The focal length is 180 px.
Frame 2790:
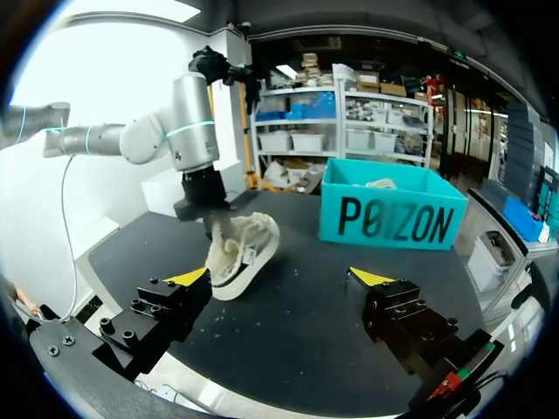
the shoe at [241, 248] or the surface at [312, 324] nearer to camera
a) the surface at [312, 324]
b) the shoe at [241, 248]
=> a
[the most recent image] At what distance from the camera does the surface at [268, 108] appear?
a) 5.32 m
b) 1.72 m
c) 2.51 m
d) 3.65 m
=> c
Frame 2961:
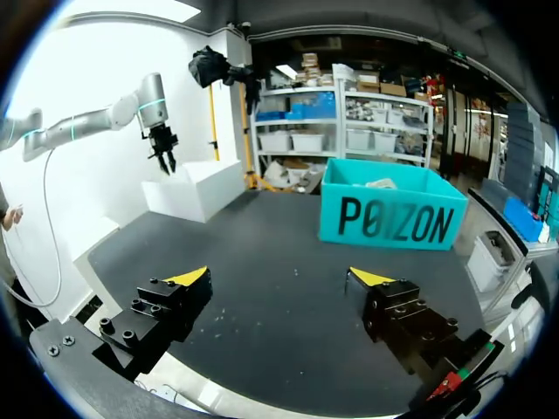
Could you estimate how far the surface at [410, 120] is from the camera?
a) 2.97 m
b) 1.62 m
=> b
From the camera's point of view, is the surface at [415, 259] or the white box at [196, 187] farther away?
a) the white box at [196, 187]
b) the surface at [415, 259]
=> a
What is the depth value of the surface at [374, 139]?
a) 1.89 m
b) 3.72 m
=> a
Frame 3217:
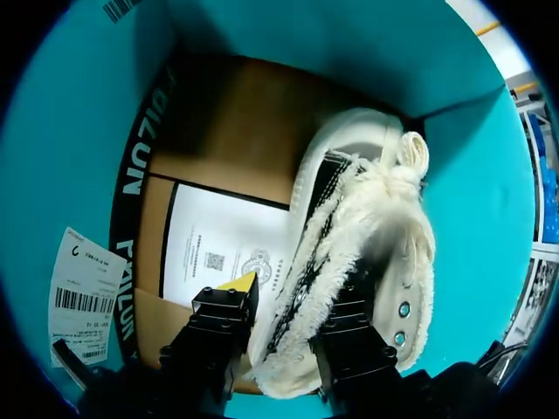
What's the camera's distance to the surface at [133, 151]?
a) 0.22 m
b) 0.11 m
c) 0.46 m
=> b
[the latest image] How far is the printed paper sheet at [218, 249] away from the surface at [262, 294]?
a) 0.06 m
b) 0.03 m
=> a
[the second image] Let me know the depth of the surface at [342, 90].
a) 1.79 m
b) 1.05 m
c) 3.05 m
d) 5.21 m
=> a
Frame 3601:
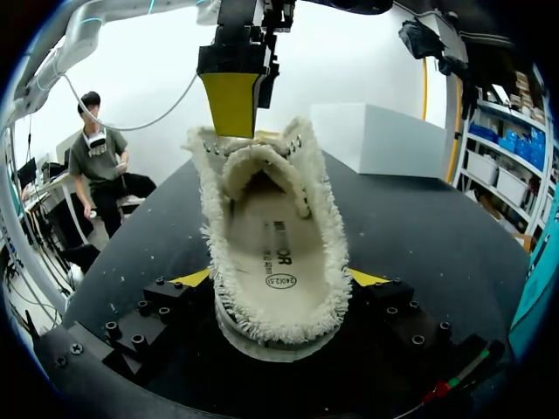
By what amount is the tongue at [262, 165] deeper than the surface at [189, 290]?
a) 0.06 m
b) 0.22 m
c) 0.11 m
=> a
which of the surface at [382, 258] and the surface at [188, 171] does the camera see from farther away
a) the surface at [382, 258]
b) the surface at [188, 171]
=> b
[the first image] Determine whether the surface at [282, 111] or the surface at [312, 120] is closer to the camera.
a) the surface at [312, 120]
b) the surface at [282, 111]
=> a
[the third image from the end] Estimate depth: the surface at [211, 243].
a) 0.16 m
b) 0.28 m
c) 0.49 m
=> c
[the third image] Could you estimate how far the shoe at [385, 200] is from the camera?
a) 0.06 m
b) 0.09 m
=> b
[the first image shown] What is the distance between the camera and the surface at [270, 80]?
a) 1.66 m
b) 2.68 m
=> b
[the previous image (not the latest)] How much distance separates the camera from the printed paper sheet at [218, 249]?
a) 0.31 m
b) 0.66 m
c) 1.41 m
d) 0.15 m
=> d
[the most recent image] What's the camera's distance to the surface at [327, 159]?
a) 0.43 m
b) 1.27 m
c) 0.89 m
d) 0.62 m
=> a
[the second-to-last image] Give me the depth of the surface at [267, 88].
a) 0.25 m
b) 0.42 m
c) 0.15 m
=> c
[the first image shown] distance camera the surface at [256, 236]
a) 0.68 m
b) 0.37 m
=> b
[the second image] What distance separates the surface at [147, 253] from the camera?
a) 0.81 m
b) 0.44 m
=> b
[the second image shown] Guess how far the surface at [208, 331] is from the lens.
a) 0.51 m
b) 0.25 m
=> b
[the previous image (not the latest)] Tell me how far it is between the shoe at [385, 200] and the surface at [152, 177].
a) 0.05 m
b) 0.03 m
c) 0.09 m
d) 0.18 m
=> d
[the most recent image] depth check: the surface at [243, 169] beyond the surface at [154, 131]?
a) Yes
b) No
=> b
